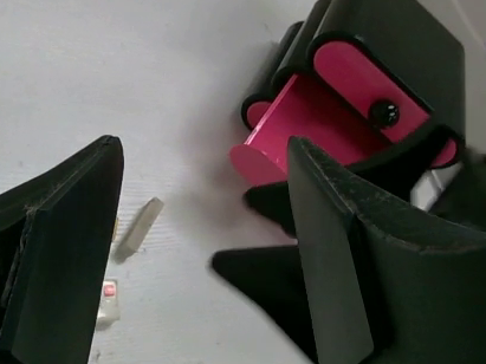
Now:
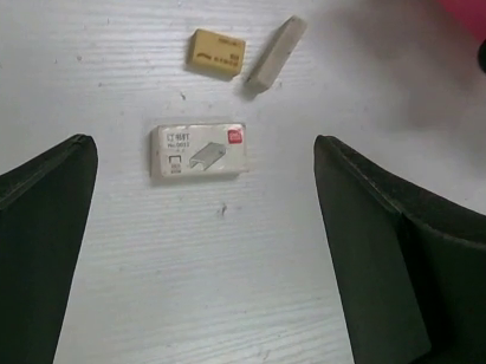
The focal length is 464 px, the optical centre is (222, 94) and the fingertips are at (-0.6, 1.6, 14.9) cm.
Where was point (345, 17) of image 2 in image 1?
[192, 197]
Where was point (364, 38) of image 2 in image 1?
[208, 213]
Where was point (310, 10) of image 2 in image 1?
[166, 192]
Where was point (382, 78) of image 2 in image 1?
[223, 244]
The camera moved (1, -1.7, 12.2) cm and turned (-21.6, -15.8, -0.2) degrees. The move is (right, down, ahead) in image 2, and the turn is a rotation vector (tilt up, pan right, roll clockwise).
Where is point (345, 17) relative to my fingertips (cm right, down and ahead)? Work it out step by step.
In image 1: (192, 197)
Lens distortion: small, but the parallax is too slight for a reliable depth
Estimated depth ≈ 34.0 cm
Right of the camera = (x - centre x) * depth / focal length = (345 - 222) * 34.0 / 464 = 9.0 cm
Down from the camera = (y - centre y) * depth / focal length = (17 - 94) * 34.0 / 464 = -5.6 cm
Offset = (right, down, depth) - fingertips = (9.0, -5.6, 34.0) - (-0.6, 1.6, 14.9) = (9.6, -7.2, 19.1) cm
Is that point where the fingertips would close? no
